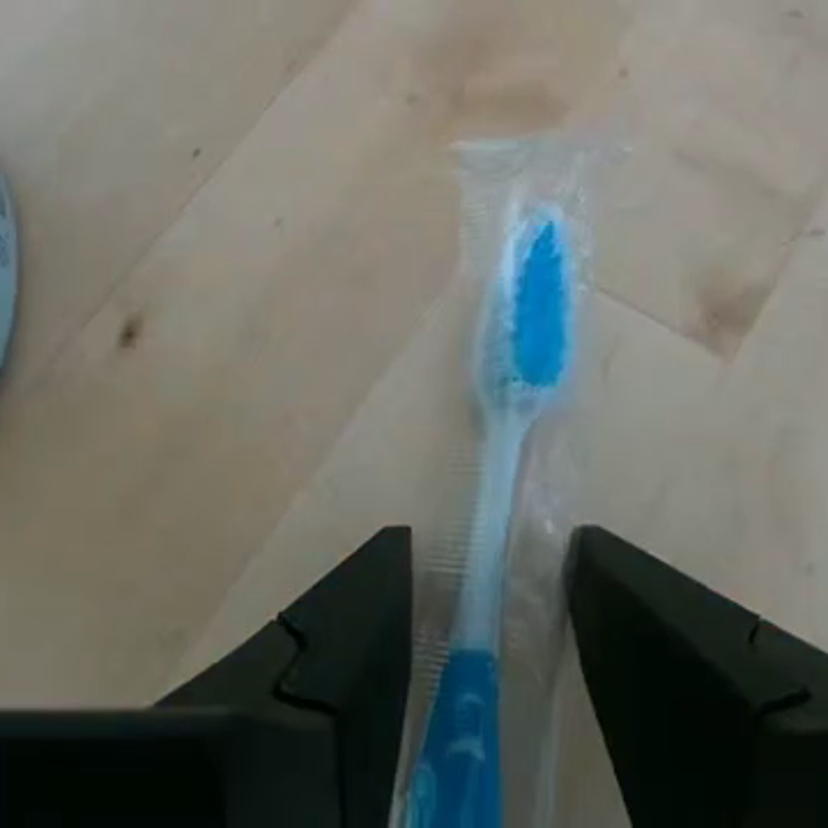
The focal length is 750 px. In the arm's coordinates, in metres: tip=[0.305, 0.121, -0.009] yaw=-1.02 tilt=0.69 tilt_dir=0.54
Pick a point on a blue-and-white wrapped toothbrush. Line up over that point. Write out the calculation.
Blue-and-white wrapped toothbrush: pixel (509, 366)
Where the gripper would land: (486, 551)
Offset right in the picture ≈ 0.004 m
Offset up in the picture ≈ 0.028 m
Picture right, in the arm's axes = (cos(yaw), sin(yaw)) = (cos(-1.02), sin(-1.02)) = (0.523, -0.852)
Picture up, in the arm's axes = (-sin(yaw), cos(yaw)) = (0.852, 0.523)
Move = offset right × picture right + offset up × picture up = 0.004 × (0.523, -0.852) + 0.028 × (0.852, 0.523) = (0.026, 0.011) m
Goal = tip + move = (0.305, 0.121) + (0.026, 0.011) = (0.331, 0.132) m
Length of the move = √(0.026² + 0.011²) = 0.028 m
Lined up to begin with (within 0.02 m)? 0.028 ≥ 0.02, so no
